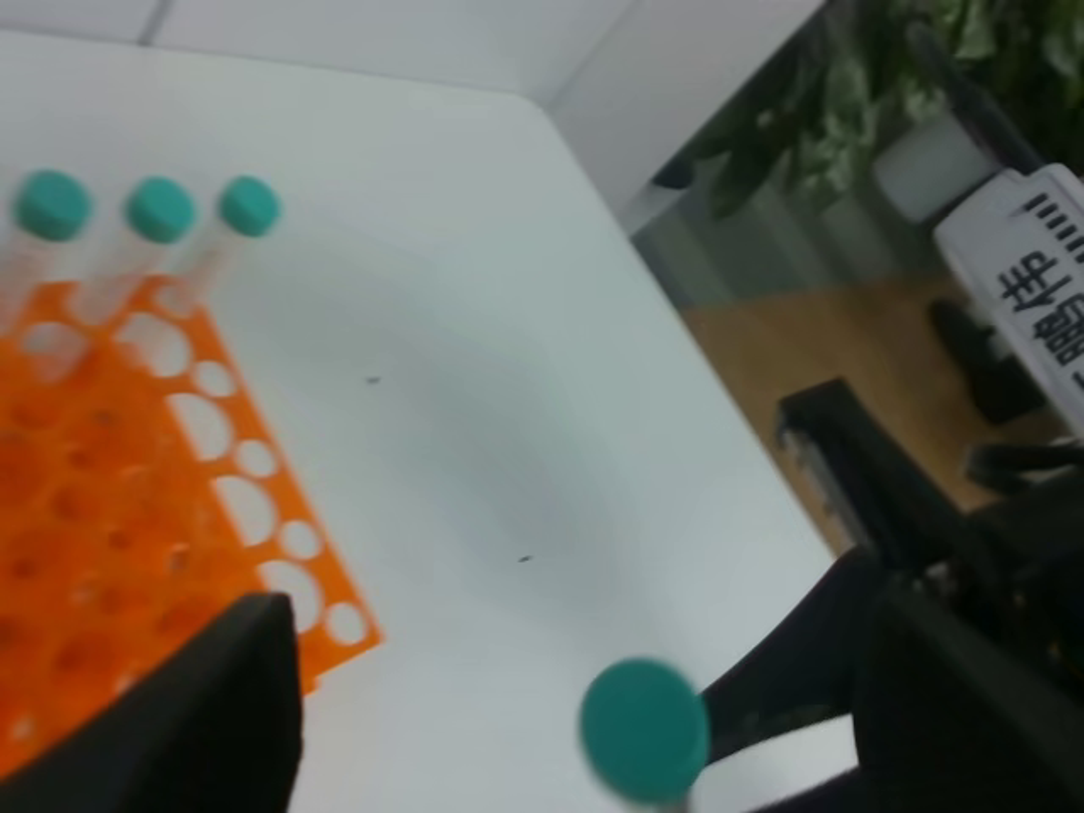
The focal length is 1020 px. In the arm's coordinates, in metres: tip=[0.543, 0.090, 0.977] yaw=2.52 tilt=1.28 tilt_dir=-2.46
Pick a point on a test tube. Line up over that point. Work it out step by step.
Test tube: at (249, 210)
Spot straight below the gripper: below the image
Gap right in the image: about -0.013 m
Gap up in the image: about 0.239 m
Image right, in the arm's axes = (cos(yaw), sin(yaw)) = (cos(2.52), sin(2.52)) = (-0.813, 0.582)
Image up, in the arm's axes = (-sin(yaw), cos(yaw)) = (-0.582, -0.813)
Move = gap right * image right + gap up * image up = -0.013 * (-0.813, 0.582) + 0.239 * (-0.582, -0.813) = (-0.129, -0.202) m
Goal = tip + move = (0.543, 0.090) + (-0.129, -0.202) = (0.414, -0.112) m
Length of the move = sqrt((-0.129)^2 + (-0.202)^2) = 0.240 m
Lined up before moving (within 0.02 m)? 0.240 >= 0.02, so no
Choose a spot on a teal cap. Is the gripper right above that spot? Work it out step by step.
Teal cap: at (55, 202)
Spot straight below the gripper: below the image
Gap right in the image: about -0.066 m
Gap up in the image: about 0.194 m
Image right, in the arm's axes = (cos(yaw), sin(yaw)) = (cos(2.52), sin(2.52)) = (-0.813, 0.582)
Image up, in the arm's axes = (-sin(yaw), cos(yaw)) = (-0.582, -0.813)
Move = gap right * image right + gap up * image up = -0.066 * (-0.813, 0.582) + 0.194 * (-0.582, -0.813) = (-0.059, -0.196) m
Goal = tip + move = (0.543, 0.090) + (-0.059, -0.196) = (0.484, -0.106) m
Length of the move = sqrt((-0.059)^2 + (-0.196)^2) = 0.205 m
Lined up (within 0.02 m)? 0.205 >= 0.02, so no
